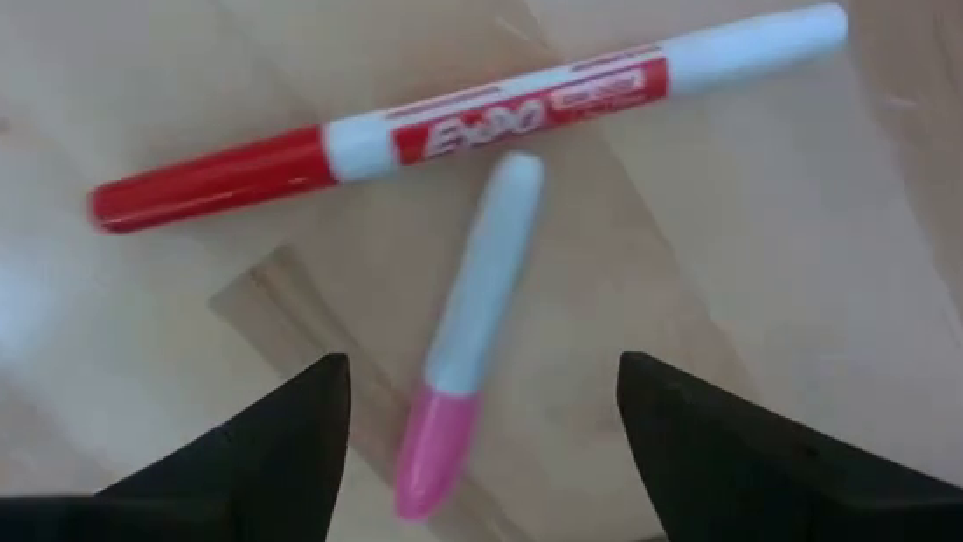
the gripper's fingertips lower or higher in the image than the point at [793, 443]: Higher.
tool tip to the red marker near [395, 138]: 4.6 centimeters.
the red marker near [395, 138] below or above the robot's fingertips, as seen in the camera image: Above.
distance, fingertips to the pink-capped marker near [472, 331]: 1.1 centimeters.
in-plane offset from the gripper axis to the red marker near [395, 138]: Left by 1.7 centimeters and up by 4.3 centimeters.
